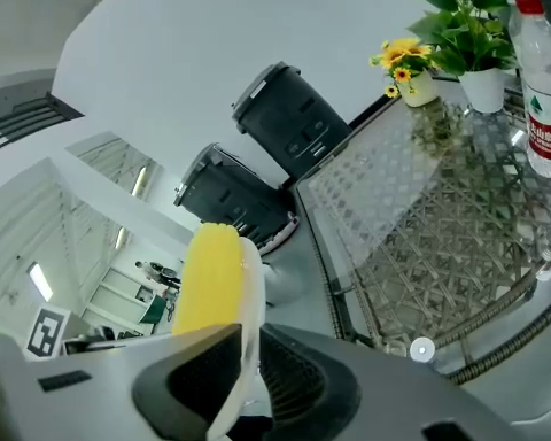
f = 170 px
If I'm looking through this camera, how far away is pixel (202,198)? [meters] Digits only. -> 1.38
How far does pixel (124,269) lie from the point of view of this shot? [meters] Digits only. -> 4.47
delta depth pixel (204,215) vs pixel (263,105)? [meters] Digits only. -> 0.43
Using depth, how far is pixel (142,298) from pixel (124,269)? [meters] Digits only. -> 1.21
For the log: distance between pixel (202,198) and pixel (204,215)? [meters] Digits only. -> 0.18
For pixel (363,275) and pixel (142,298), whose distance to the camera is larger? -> pixel (142,298)
